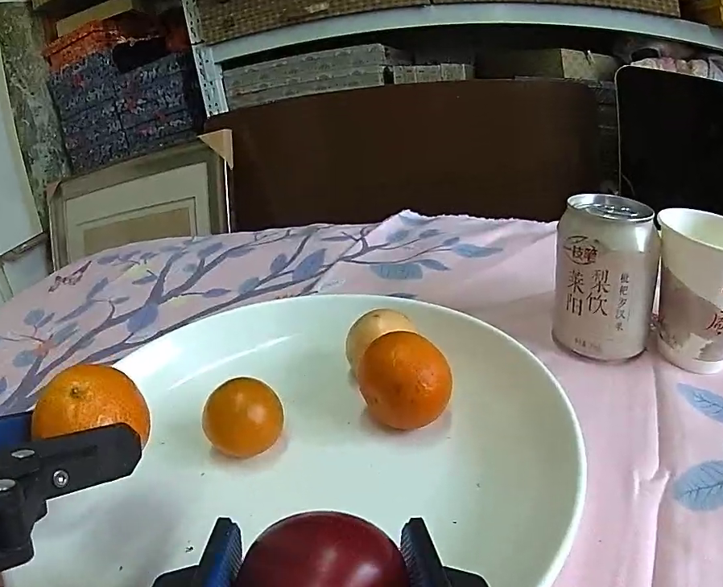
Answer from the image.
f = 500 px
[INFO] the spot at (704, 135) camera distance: 30.0 in
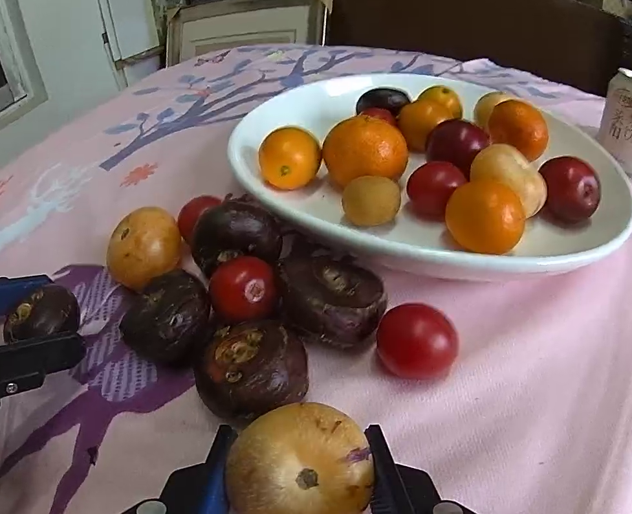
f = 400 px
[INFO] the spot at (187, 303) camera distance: 5.9 in
